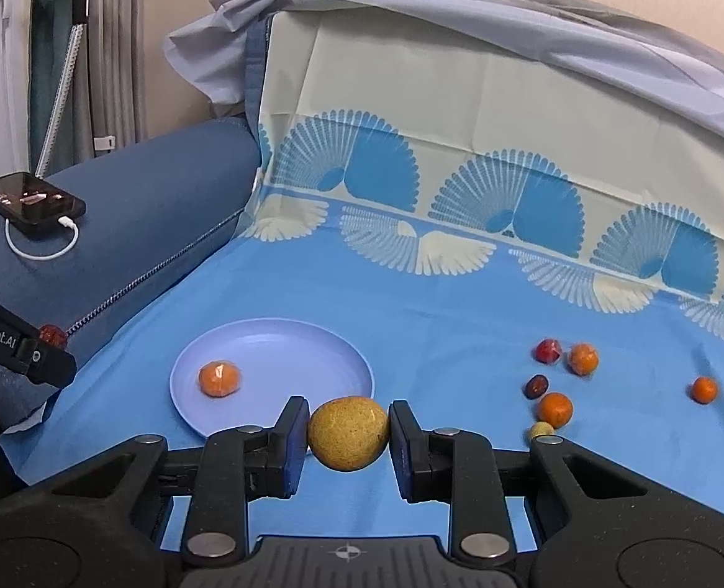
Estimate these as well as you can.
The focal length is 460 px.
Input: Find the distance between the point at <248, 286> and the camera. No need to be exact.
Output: 0.62 m.
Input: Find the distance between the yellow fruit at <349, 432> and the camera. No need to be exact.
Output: 0.12 m.
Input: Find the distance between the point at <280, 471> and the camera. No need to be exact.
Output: 0.09 m.
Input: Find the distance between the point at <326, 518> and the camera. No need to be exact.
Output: 0.33 m.
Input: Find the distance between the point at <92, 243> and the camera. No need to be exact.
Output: 0.44 m.
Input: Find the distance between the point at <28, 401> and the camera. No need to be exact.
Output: 0.34 m.
